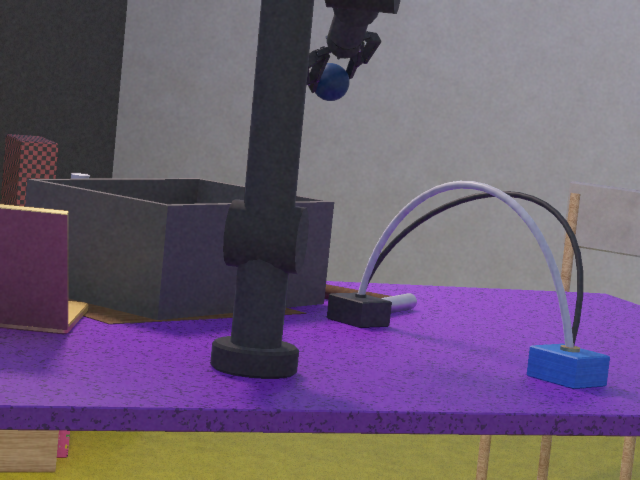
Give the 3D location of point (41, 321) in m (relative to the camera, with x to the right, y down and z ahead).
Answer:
(-0.378, 0.111, 2.401)

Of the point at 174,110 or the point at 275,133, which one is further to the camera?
the point at 174,110

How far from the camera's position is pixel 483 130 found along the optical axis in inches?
245.65

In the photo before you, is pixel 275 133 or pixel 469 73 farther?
pixel 469 73

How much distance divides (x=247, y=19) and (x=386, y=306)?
4128 mm

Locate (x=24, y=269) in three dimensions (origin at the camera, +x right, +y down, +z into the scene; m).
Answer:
(-0.393, 0.039, 2.351)

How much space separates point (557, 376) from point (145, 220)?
64.9 centimetres

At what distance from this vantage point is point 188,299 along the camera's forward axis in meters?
2.65

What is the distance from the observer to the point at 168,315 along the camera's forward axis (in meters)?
2.62

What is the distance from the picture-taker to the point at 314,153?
21.709 ft

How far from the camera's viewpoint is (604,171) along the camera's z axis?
600.4 cm

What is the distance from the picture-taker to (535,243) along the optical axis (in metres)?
6.15

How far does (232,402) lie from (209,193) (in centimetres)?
99.2

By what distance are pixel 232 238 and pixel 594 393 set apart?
541mm

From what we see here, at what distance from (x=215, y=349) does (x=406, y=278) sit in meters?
4.18

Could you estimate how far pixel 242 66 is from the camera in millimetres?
6771

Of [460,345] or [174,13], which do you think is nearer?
[460,345]

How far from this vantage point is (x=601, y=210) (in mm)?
4671

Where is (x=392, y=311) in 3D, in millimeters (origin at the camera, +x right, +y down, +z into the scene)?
(118, 117, 2888)

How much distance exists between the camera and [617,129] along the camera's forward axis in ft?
19.59

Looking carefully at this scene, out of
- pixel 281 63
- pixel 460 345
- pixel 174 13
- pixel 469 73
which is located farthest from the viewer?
pixel 174 13

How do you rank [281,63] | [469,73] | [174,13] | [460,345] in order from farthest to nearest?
[174,13]
[469,73]
[460,345]
[281,63]

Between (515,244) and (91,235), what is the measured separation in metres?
3.66
